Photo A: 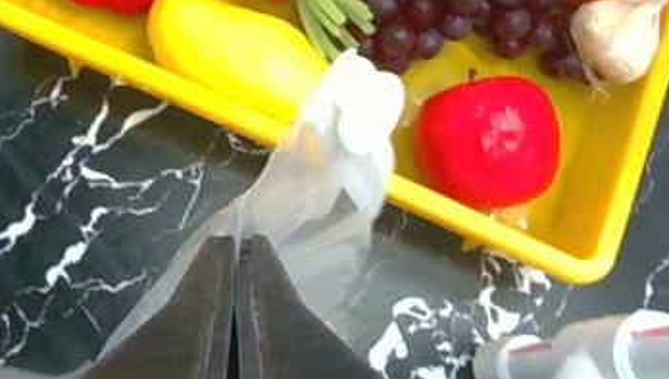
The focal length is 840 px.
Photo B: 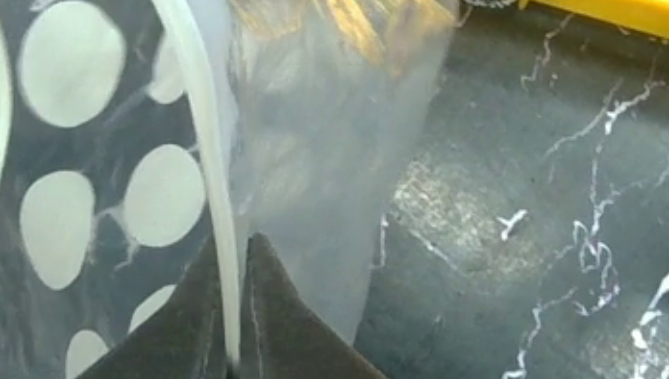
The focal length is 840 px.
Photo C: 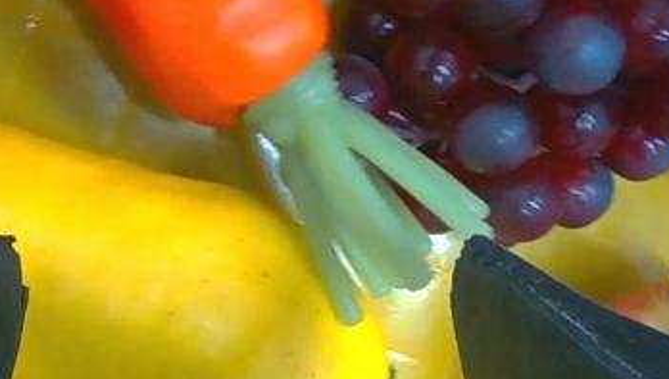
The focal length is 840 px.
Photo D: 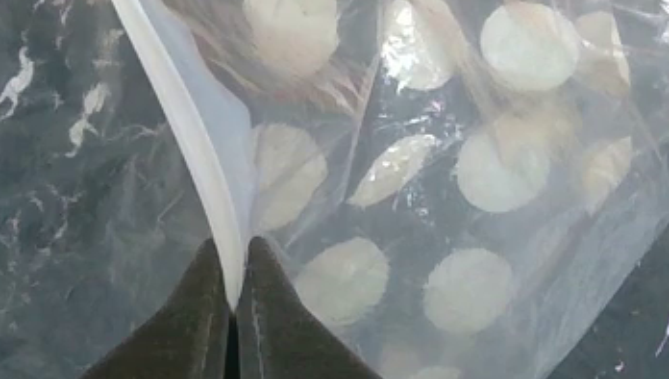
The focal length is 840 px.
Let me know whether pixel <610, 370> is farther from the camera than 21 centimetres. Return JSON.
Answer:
{"answer": true}
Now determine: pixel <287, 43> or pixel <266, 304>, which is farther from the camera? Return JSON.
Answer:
{"answer": "pixel <287, 43>"}
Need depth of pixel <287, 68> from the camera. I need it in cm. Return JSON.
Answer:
{"answer_cm": 13.3}
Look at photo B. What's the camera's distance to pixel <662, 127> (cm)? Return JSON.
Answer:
{"answer_cm": 37.6}
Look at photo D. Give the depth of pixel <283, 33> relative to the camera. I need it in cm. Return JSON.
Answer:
{"answer_cm": 13.2}
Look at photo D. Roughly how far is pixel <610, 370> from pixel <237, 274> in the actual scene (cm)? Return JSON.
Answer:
{"answer_cm": 28.0}
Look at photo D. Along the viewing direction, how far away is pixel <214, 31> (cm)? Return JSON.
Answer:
{"answer_cm": 12.0}
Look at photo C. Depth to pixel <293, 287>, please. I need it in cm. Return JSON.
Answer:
{"answer_cm": 17.7}
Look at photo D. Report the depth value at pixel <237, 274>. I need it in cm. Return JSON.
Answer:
{"answer_cm": 12.2}
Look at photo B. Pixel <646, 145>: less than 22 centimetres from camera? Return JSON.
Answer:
{"answer": false}
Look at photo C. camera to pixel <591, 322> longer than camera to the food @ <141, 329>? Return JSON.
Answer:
{"answer": false}
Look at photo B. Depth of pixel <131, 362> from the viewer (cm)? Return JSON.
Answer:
{"answer_cm": 8.8}
